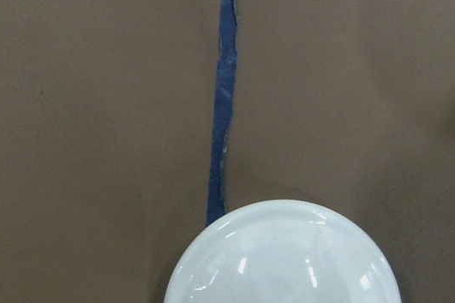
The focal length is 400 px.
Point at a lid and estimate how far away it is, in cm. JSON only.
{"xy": [281, 272], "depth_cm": 17.6}
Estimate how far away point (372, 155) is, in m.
0.195
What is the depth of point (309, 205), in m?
0.178
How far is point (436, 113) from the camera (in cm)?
19.6
